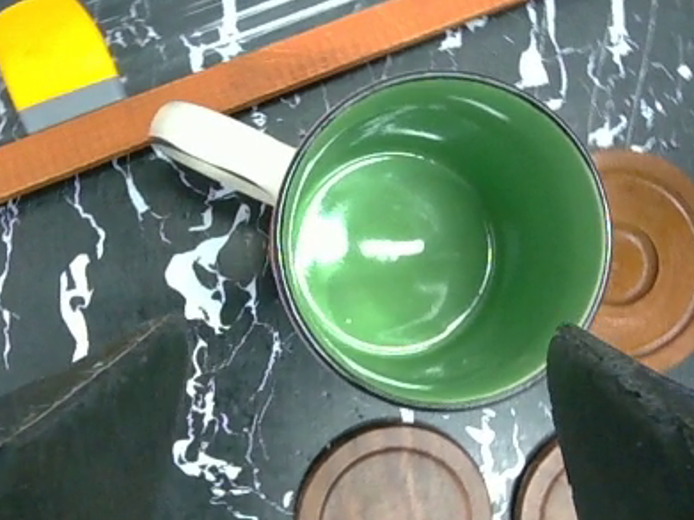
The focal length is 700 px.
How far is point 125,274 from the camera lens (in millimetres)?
313

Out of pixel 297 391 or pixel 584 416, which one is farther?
pixel 297 391

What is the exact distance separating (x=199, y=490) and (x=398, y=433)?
0.09 meters

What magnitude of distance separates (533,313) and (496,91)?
0.08 meters

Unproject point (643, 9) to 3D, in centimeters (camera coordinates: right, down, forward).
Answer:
(14.9, -12.5, 34.0)

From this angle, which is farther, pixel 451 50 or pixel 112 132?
pixel 451 50

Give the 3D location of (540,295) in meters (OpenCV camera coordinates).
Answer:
(0.068, 0.012, 0.241)

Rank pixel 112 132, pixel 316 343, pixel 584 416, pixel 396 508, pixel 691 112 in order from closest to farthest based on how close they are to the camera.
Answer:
1. pixel 584 416
2. pixel 316 343
3. pixel 112 132
4. pixel 396 508
5. pixel 691 112

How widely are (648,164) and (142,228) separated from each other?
0.24m

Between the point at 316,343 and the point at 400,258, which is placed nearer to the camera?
the point at 316,343

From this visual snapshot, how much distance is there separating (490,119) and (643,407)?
15.1cm

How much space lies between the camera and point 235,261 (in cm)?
31.7

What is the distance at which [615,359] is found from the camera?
0.11 metres

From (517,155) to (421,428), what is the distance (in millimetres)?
141

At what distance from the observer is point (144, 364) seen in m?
0.13

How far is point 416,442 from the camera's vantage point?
12.41 inches

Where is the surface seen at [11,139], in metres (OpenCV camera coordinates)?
(-0.147, -0.053, 0.309)

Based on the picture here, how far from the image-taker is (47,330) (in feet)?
1.01

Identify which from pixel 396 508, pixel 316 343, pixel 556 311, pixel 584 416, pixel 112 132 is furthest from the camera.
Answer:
pixel 396 508

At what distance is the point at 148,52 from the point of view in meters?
0.32

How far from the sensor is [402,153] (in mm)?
298

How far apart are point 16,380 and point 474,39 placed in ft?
0.85

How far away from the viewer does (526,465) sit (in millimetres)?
327
